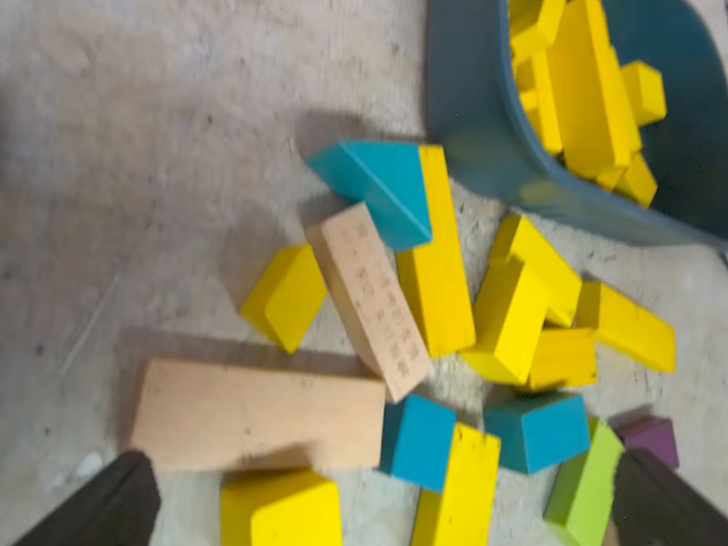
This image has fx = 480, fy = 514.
Horizontal position check: is the small yellow block at (286, 299) right or left of the blue cube at (419, 423) in the image?
left
Going by the picture alone, is the small yellow block at (286, 299) up or down from the blue cube at (419, 423)? One word.
up
